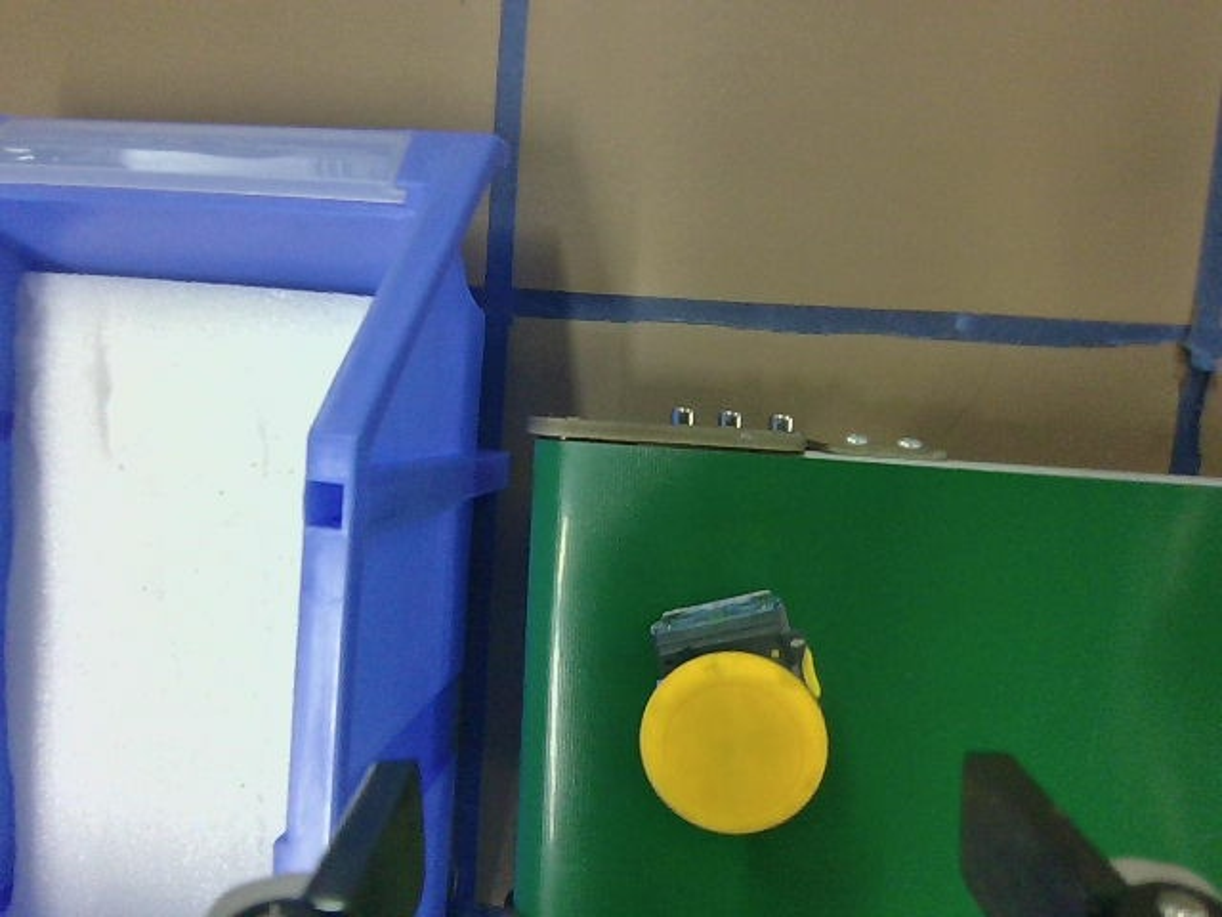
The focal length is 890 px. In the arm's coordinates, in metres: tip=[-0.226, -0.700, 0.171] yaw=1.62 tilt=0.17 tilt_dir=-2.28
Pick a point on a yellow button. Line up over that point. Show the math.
Yellow button: pixel (732, 725)
Where the gripper would land: (699, 690)
Error right in the picture: about 0.008 m
Error up in the picture: about -0.009 m
Picture right, in the arm's axes = (cos(yaw), sin(yaw)) = (cos(1.62), sin(1.62)) = (-0.049, 0.999)
Picture up, in the arm's axes = (-sin(yaw), cos(yaw)) = (-0.999, -0.049)
Move = error right * picture right + error up * picture up = 0.008 * (-0.049, 0.999) + (-0.009) * (-0.999, -0.049) = (0.009, 0.008) m
New position = tip + move = (-0.226, -0.700) + (0.009, 0.008) = (-0.217, -0.692) m
Distance to move = sqrt(0.009^2 + 0.008^2) = 0.012 m
Already lined up (within 0.02 m)? 0.012 < 0.02, so yes
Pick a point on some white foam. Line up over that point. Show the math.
White foam: pixel (172, 396)
Where the gripper would land: (699, 690)
Error right in the picture: about -0.188 m
Error up in the picture: about 0.084 m
Picture right, in the arm's axes = (cos(yaw), sin(yaw)) = (cos(1.62), sin(1.62)) = (-0.049, 0.999)
Picture up, in the arm's axes = (-sin(yaw), cos(yaw)) = (-0.999, -0.049)
Move = error right * picture right + error up * picture up = -0.188 * (-0.049, 0.999) + 0.084 * (-0.999, -0.049) = (-0.075, -0.192) m
New position = tip + move = (-0.226, -0.700) + (-0.075, -0.192) = (-0.301, -0.892) m
Distance to move = sqrt((-0.075)^2 + (-0.192)^2) = 0.206 m
Already lined up (within 0.02 m)? 0.206 >= 0.02, so no
